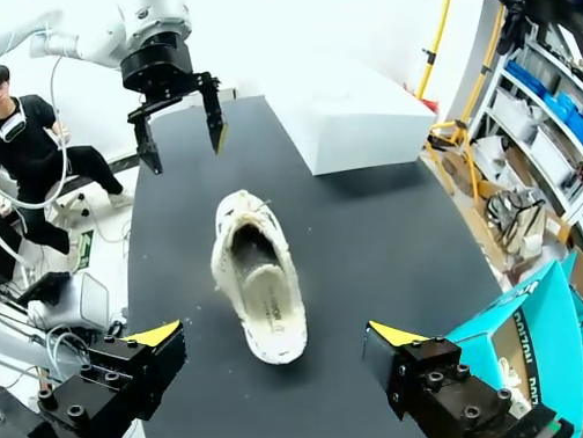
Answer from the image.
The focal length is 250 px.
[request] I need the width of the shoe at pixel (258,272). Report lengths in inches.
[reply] 3.4
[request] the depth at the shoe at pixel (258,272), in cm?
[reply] 27.3
